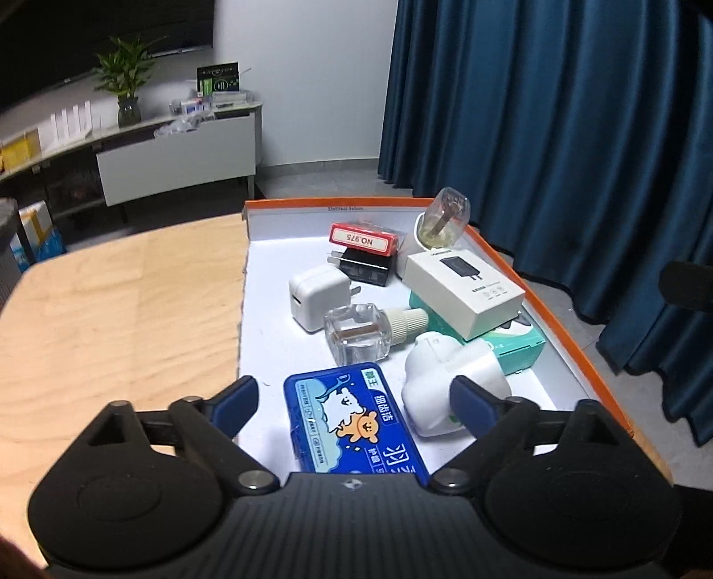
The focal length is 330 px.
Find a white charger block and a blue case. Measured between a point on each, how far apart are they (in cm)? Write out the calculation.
White charger block: pixel (317, 290), depth ≈ 24.2 cm
Blue case: pixel (347, 423), depth ≈ 16.5 cm
Gap across the image ≈ 7.6 cm
Depth gap = 24.2 - 16.5 = 7.7 cm
Straight-line distance = sqrt(gap across the image^2 + depth gap^2) = sqrt(7.6^2 + 7.7^2) = 10.8 cm
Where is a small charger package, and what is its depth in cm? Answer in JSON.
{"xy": [456, 284], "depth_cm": 22.6}
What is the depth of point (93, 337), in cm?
22.9
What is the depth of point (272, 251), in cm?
34.3
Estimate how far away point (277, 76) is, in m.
1.319
